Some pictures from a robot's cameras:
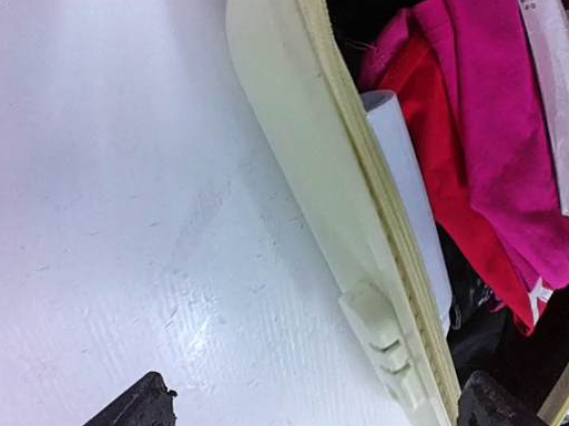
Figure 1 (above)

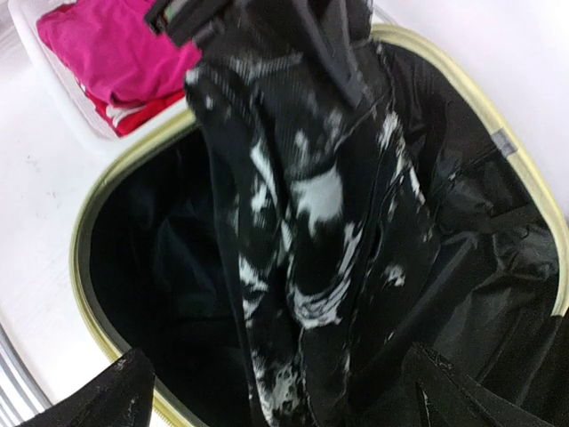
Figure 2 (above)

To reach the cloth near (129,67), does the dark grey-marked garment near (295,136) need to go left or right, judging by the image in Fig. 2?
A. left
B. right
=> A
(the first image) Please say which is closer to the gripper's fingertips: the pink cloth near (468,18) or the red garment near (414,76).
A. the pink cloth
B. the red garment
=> B
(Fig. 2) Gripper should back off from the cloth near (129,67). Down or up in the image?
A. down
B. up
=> A
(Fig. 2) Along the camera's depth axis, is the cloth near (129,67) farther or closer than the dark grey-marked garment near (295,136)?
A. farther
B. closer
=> A
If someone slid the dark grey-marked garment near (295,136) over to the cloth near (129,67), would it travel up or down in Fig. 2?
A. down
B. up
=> B
